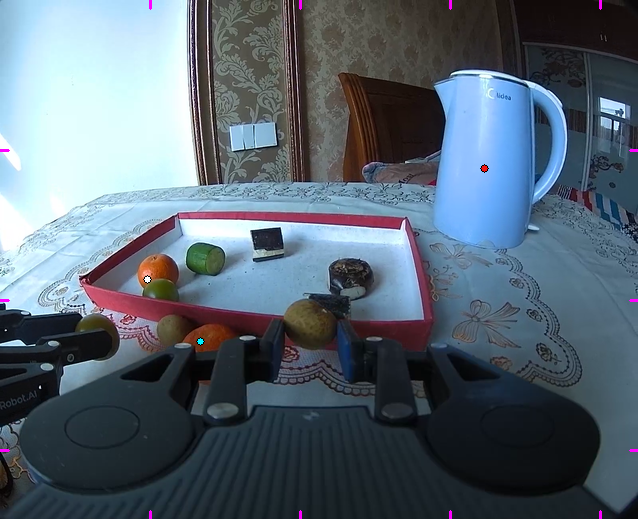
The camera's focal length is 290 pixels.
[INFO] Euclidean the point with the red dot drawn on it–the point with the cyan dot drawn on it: 0.366 metres
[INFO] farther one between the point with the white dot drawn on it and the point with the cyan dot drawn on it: The point with the white dot drawn on it
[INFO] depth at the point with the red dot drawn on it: 0.321 metres
